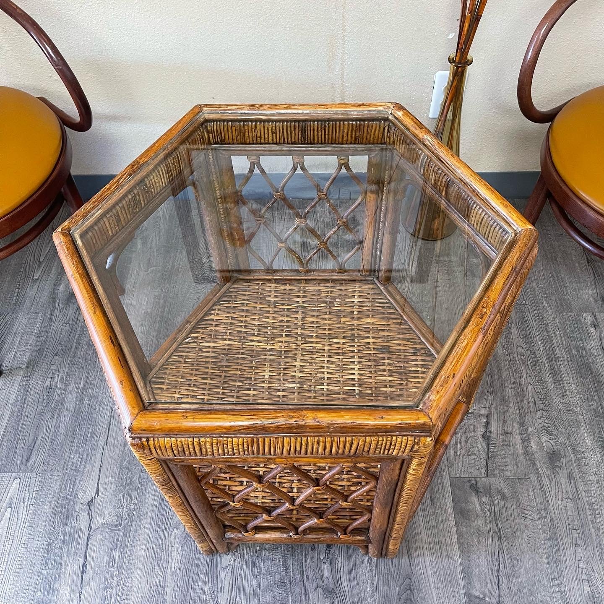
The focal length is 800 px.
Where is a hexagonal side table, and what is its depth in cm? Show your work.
Pixel: (293, 318)
Endpoints: (279, 539), (308, 108)
Span in the image = √((308 - 279)² + (539 - 108)²) = 432 px
Actual span ≈ 64.7 cm
Distance = focal length · actual span / span in the image = 800 · 64.7 / 432 = 119.8 cm
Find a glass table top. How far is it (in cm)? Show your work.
Pixel: (285, 271)
Endpoints: (92, 274), (490, 265)
Span in the image = √((490 - 92)² + (274 - 265)²) = 398 px
Actual span ≈ 62.1 cm
Distance = focal length · actual span / span in the image = 800 · 62.1 / 398 = 124.8 cm
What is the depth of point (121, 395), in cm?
99.2
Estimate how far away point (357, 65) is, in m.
1.661
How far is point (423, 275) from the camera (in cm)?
121.9
